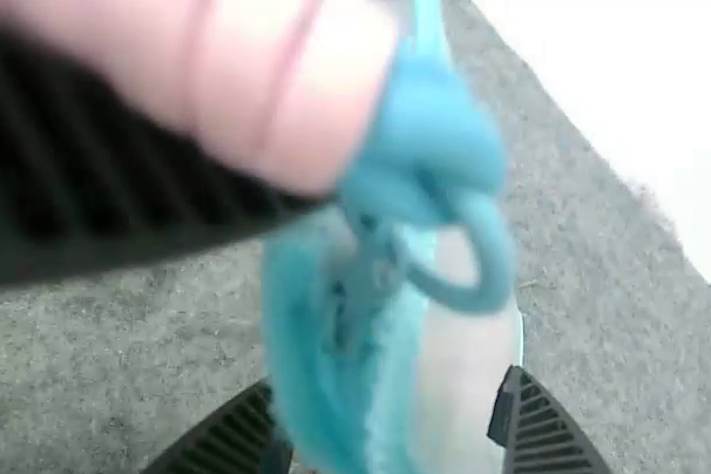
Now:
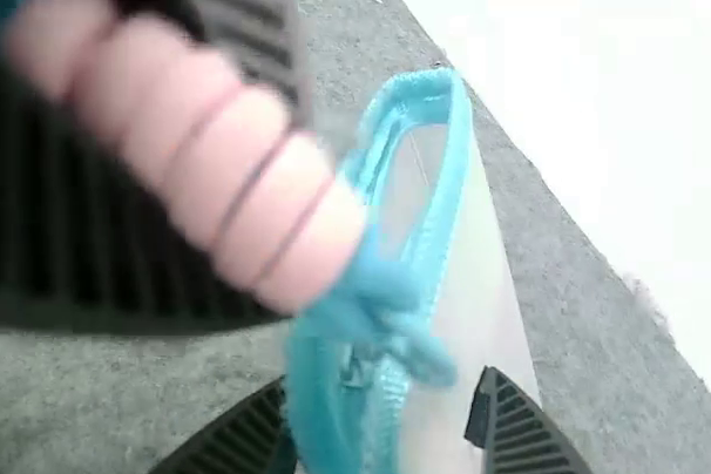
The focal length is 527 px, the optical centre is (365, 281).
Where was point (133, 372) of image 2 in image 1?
[92, 341]
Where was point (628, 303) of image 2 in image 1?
[632, 210]
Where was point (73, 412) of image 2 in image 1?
[31, 389]
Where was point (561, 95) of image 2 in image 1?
out of view
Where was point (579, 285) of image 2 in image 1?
[578, 197]
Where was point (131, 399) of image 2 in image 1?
[92, 369]
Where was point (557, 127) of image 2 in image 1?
[553, 18]
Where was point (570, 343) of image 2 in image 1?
[568, 261]
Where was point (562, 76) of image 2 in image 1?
out of view
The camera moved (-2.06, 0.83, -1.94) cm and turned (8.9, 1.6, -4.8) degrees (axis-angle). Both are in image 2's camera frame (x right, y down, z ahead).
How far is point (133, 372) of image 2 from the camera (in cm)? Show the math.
In image 1: (92, 341)
Lens distortion: small
Without the rotation = (92, 341) rotated by (-8.9, -1.6, 4.8) degrees = (57, 403)
Shift in x = 57 - 133 = -76 px
Pixels from centre = 57 - 365 = -308 px
Depth = (focal length × move right - pixels from centre × move ahead) / shift = (527 × (-2.06) - (-308) × (-1.94)) / (-76) = (-1085.62 - 597.52) / (-76) = -1683.14 / (-76) = 22.1 cm
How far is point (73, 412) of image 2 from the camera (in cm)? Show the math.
In image 1: (31, 389)
Lens distortion: small
Without the rotation = (31, 389) rotated by (-8.9, -1.6, 4.8) degrees = (-17, 449)
Shift in x = -17 - 73 = -90 px
Pixels from centre = -17 - 365 = -382 px
Depth = (focal length × move right - pixels from centre × move ahead) / shift = (527 × (-2.06) - (-382) × (-1.94)) / (-90) = (-1085.62 - 741.08) / (-90) = -1826.7 / (-90) = 20.3 cm
